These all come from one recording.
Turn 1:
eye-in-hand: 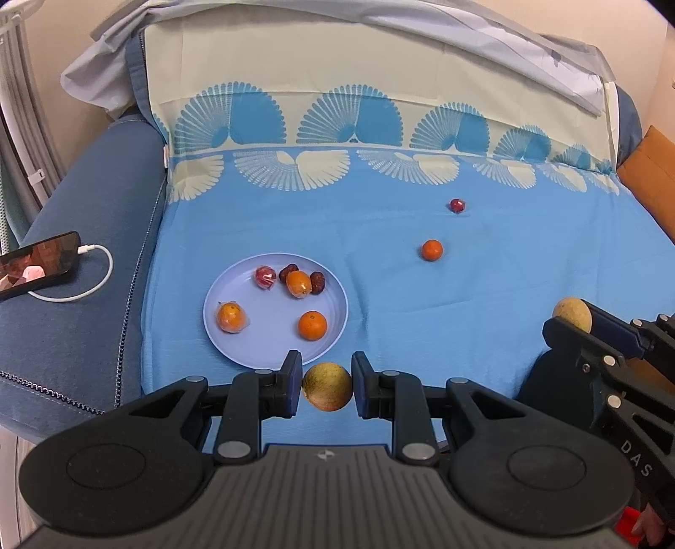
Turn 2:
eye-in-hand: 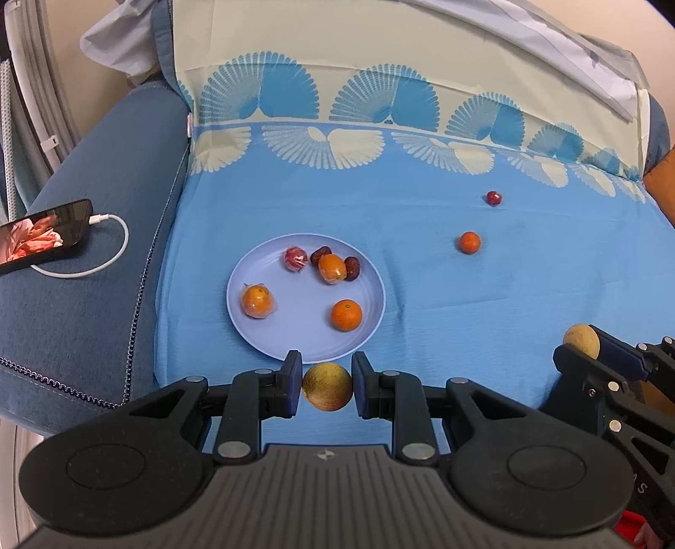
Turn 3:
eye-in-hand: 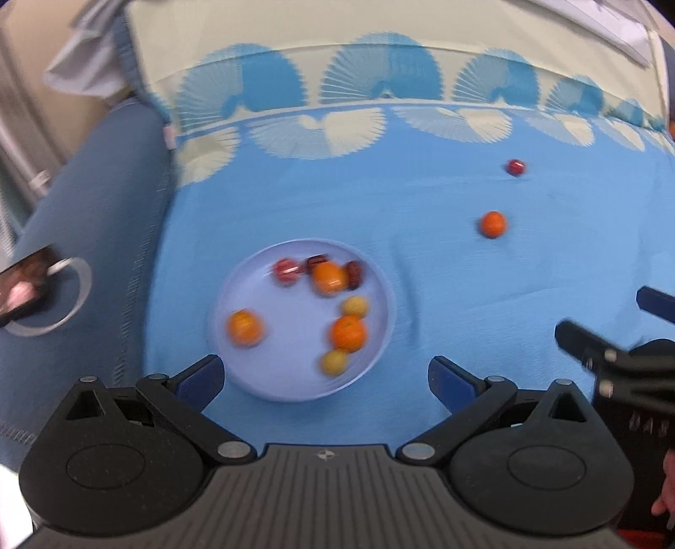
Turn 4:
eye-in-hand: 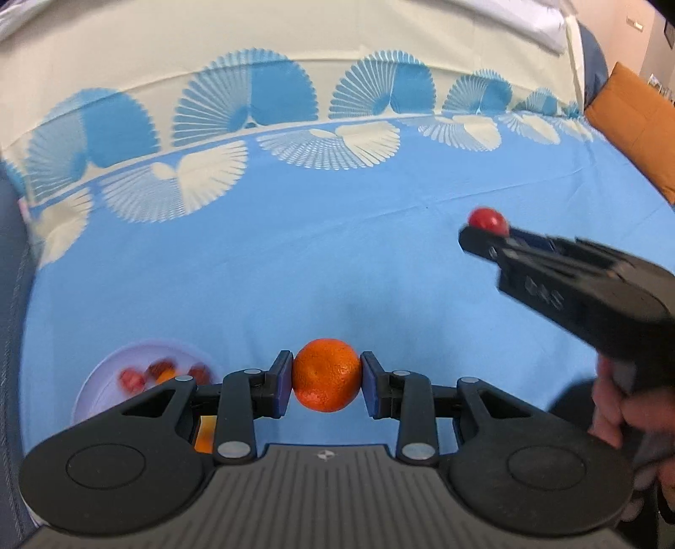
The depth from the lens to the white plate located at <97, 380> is 26 centimetres.
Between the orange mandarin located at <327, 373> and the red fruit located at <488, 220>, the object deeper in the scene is the red fruit.
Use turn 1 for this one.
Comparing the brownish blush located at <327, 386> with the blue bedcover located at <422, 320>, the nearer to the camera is the brownish blush.
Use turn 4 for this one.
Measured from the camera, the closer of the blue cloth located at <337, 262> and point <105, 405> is point <105, 405>.
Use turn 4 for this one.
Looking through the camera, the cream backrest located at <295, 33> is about 43 centimetres away.
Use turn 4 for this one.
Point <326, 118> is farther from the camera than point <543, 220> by 11 centimetres.
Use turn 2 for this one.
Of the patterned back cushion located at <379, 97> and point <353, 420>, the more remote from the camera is the patterned back cushion located at <379, 97>.
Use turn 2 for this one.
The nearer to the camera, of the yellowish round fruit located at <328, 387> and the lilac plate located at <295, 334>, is the yellowish round fruit.
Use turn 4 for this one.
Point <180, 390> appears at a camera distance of 9 centimetres.
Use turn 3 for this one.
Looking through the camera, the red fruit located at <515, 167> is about 46 centimetres away.
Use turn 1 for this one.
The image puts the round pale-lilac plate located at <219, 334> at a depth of 40 centimetres.
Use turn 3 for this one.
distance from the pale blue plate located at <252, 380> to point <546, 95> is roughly 93 centimetres
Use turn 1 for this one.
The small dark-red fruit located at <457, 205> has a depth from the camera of 62 centimetres.
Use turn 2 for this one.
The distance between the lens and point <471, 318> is 41 centimetres.
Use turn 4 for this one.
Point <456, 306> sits 36 centimetres from the camera.
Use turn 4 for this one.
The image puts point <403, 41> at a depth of 50 centimetres.
